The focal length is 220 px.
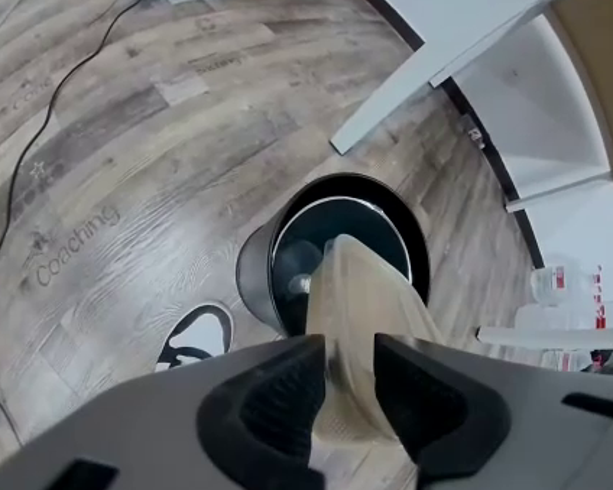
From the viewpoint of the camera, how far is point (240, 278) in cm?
44.1

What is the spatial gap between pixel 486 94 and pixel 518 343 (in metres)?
1.401

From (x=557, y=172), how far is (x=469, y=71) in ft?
2.944

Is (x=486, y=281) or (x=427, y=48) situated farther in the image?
(x=486, y=281)

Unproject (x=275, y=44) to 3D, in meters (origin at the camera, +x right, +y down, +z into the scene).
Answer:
(-0.136, -0.662, 0.588)

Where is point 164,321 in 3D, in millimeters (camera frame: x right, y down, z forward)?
(-274, 145, 395)

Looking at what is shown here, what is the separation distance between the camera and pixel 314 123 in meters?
0.589

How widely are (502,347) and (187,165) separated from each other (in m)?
1.542

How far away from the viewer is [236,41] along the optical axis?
0.534 meters

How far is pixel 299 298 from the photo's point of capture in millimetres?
463

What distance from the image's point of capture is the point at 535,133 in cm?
80.8

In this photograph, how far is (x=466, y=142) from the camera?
1.035 meters

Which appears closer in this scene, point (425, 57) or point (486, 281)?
point (425, 57)

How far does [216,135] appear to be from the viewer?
0.478 meters

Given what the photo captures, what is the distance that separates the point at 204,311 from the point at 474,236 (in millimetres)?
1119

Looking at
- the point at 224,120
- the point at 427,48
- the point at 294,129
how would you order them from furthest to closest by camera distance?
the point at 294,129, the point at 224,120, the point at 427,48

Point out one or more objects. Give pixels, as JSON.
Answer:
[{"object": "container", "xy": [353, 317]}]

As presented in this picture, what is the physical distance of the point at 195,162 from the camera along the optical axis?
45.5cm
